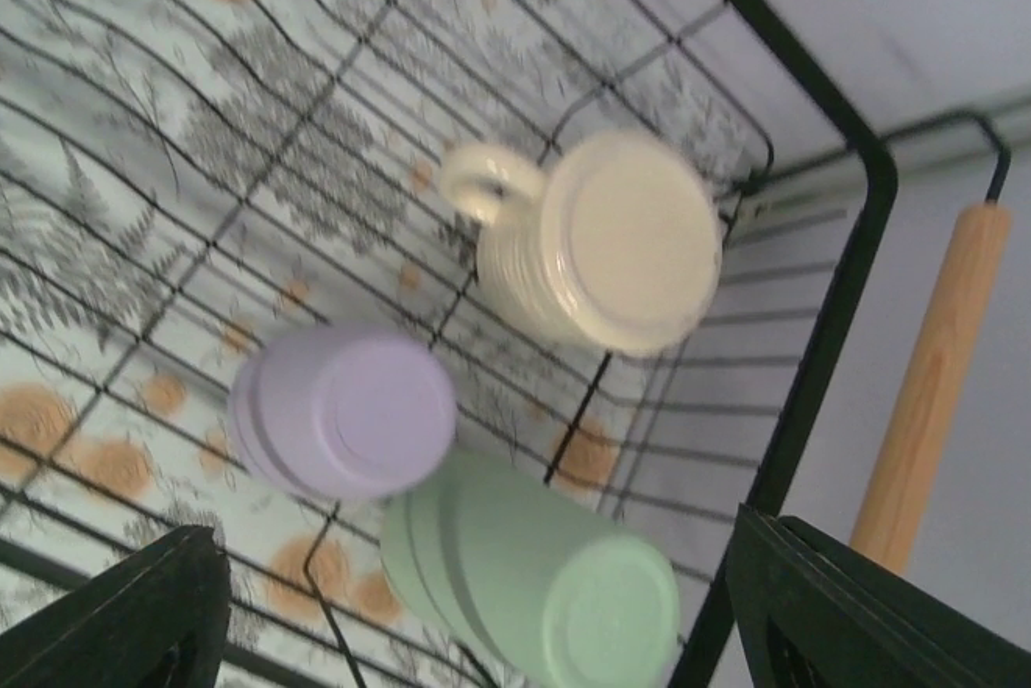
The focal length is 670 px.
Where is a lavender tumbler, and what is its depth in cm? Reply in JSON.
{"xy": [343, 412], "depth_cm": 21.9}
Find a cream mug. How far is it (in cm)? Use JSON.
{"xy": [604, 244], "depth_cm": 29.8}
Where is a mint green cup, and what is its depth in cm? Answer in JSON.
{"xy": [535, 579], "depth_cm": 23.4}
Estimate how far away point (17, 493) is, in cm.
28.8
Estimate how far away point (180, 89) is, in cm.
32.7
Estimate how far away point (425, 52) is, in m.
0.385
